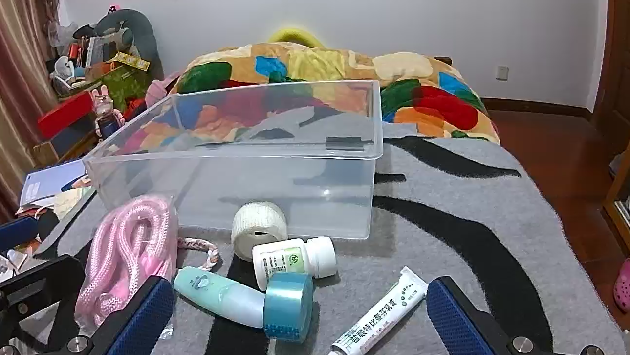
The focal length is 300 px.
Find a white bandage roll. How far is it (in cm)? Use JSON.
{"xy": [258, 227], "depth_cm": 18.9}
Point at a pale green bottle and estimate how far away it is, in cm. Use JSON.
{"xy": [218, 293], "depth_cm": 17.5}
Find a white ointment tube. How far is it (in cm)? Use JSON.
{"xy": [373, 322], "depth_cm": 14.6}
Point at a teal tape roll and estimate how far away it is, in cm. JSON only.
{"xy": [288, 305], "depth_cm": 14.0}
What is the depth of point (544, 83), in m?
1.44
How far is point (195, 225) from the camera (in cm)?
24.8
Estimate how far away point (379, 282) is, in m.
0.18
